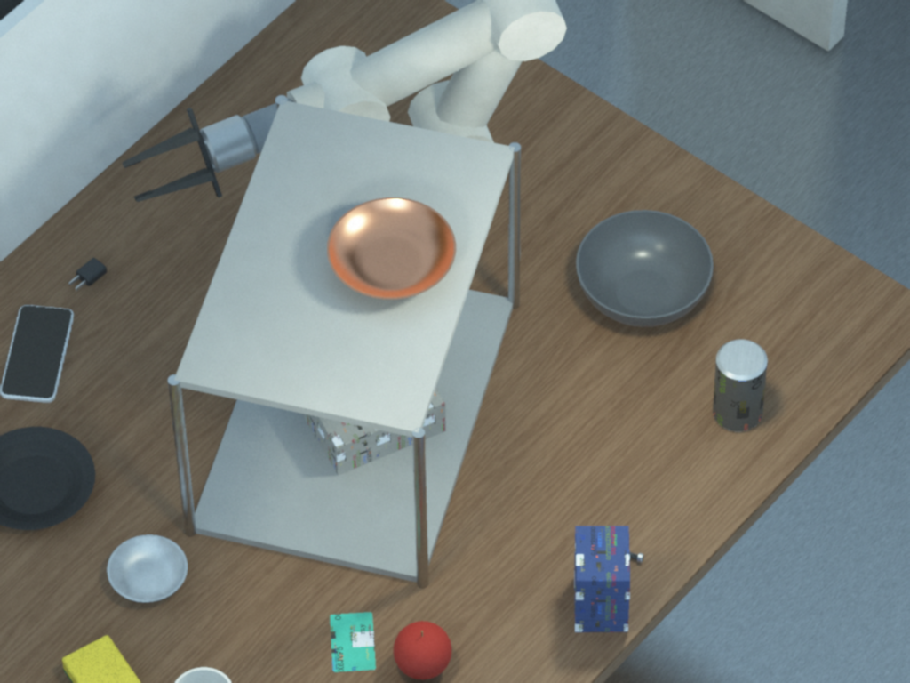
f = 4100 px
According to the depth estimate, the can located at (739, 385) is 5.29 metres from the camera.
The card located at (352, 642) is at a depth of 5.18 metres.
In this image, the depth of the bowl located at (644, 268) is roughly 5.53 metres.
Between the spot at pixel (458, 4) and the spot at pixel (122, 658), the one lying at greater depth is the spot at pixel (458, 4).
